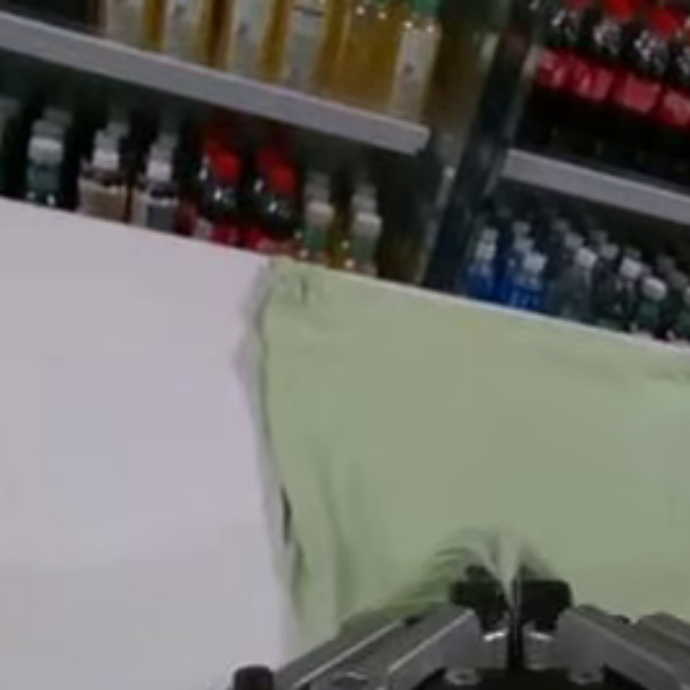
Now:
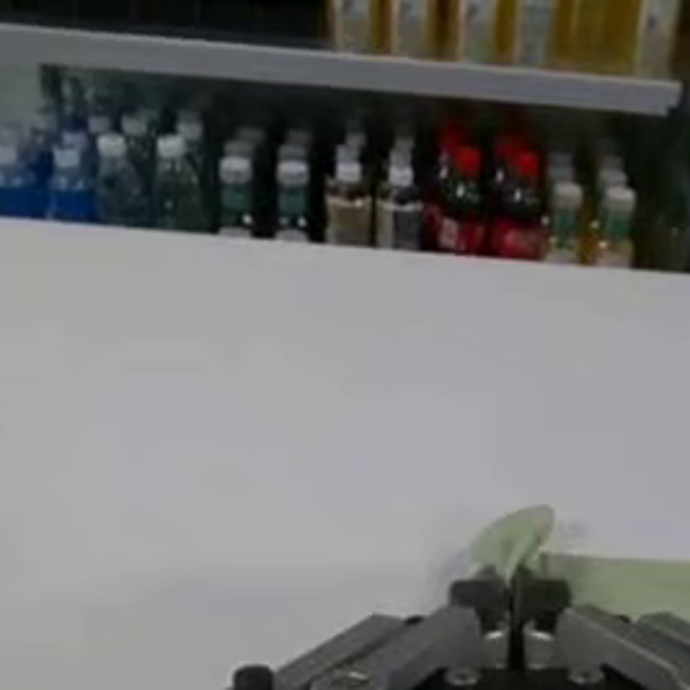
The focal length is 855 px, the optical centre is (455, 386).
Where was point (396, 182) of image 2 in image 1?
[154, 176]
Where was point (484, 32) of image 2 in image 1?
[254, 49]
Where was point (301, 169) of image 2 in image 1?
[55, 147]
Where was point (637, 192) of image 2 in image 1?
[384, 220]
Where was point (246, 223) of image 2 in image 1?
out of view
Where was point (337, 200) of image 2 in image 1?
[91, 184]
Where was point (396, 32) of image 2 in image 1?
[168, 33]
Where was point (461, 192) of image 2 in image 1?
[218, 196]
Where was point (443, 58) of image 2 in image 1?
[212, 66]
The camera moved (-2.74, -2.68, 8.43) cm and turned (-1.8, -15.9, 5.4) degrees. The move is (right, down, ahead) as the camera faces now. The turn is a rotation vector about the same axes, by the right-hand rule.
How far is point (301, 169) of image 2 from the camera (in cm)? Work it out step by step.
Match in image 1: (55, 147)
Lens distortion: small
Without the rotation = (55, 147) rotated by (1.8, 15.9, -5.4) degrees = (295, 165)
Shift in x = 295 - 301 = -6 px, too small to triangulate
Depth ≈ 110.9 cm
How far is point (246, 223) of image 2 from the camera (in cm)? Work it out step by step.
Match in image 1: out of view, so can't triangulate
Depth ≈ 113.3 cm
